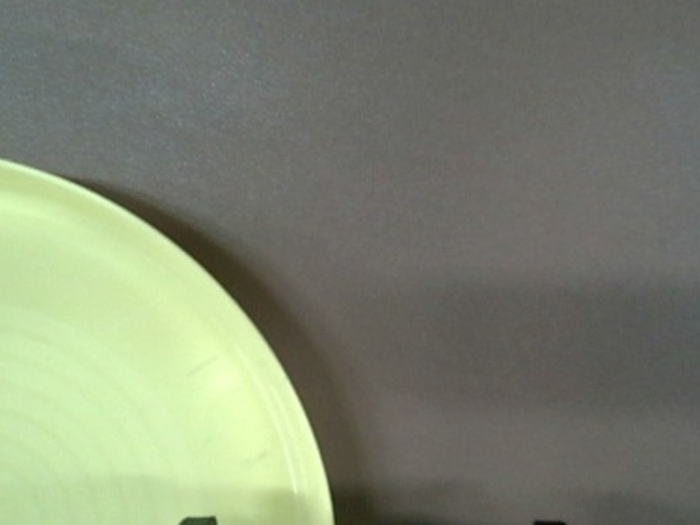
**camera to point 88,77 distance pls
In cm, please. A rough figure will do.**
Approximately 18 centimeters.

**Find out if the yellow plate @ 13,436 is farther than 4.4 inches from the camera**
Yes.

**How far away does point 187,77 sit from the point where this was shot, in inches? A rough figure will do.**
Approximately 7 inches.

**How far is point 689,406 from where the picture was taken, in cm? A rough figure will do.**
Approximately 17 centimeters.

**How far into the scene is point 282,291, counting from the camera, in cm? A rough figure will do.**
Approximately 18 centimeters.

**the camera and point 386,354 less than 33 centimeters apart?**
Yes.

